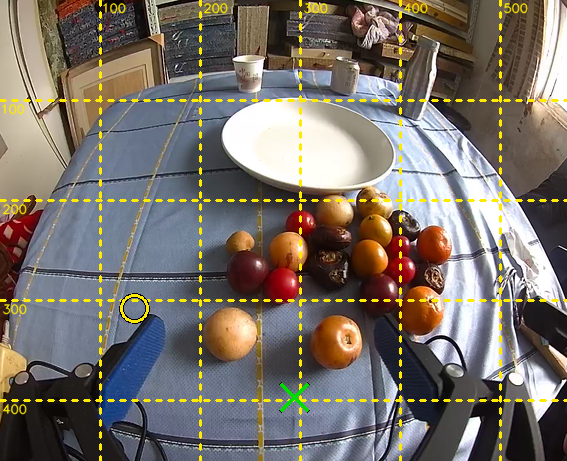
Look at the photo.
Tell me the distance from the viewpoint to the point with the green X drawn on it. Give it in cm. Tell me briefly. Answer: 18 cm, roughly.
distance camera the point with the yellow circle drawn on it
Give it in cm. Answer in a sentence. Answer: It's 22 cm away.
